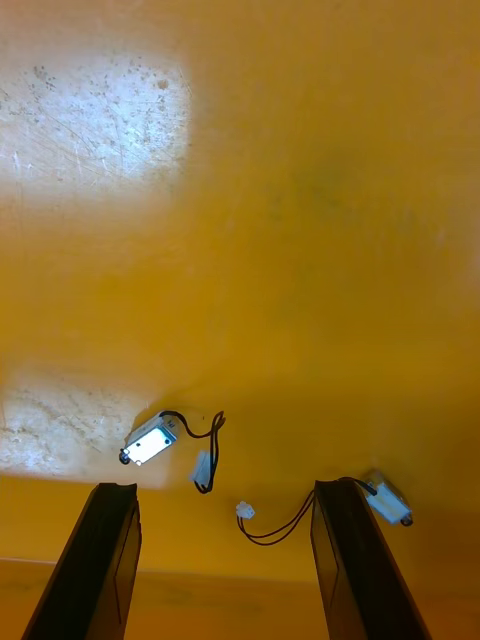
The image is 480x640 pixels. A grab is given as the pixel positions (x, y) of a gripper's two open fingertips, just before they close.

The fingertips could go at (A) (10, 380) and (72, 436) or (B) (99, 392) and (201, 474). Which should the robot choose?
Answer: B

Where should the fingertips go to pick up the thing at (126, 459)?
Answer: [[124, 406], [178, 460]]

